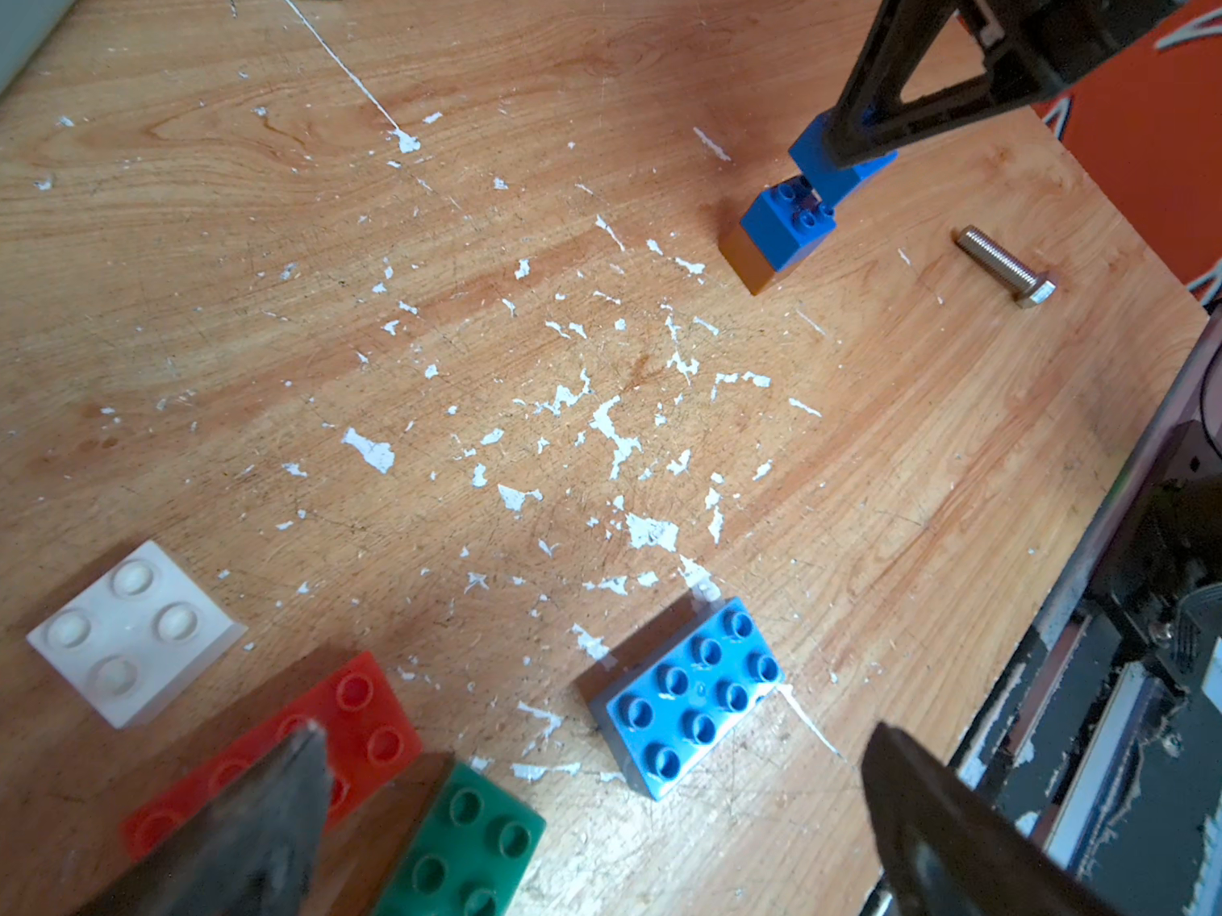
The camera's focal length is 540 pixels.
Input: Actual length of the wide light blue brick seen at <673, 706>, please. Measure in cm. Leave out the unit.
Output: 7
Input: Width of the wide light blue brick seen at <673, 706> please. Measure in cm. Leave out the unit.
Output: 4
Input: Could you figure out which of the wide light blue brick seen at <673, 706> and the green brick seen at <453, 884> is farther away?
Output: wide light blue brick
